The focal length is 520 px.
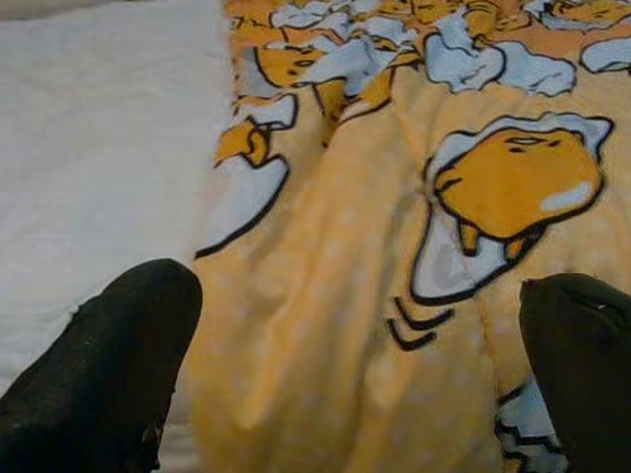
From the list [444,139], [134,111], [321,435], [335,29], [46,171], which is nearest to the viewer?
[321,435]

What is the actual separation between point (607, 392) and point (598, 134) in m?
0.381

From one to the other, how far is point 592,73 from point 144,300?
1.779 ft

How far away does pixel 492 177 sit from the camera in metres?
0.382

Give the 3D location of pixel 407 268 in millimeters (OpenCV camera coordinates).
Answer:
(61, 22, 339)

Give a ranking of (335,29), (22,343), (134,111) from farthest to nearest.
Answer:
(335,29) → (134,111) → (22,343)

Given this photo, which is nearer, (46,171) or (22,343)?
(22,343)

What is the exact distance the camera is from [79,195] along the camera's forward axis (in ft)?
1.596

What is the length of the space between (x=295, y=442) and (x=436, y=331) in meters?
0.107

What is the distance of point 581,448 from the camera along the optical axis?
7.9 cm

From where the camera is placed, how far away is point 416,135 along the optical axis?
451 mm

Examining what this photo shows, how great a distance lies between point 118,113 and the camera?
0.635 m

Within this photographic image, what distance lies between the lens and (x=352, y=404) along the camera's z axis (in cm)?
30.5

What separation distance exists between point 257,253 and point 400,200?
114 millimetres

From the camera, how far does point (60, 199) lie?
0.483 metres

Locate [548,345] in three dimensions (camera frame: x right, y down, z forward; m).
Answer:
(0.041, 0.019, 0.091)

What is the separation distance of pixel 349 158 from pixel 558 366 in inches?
13.71

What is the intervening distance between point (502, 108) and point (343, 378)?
284 mm

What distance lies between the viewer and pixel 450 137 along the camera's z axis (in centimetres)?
43.7

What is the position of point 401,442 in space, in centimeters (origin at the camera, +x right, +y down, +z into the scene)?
(5.2, 12.4, 30.8)

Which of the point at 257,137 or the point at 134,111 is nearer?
the point at 257,137

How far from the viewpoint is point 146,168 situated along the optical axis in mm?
514

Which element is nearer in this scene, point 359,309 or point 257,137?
point 359,309
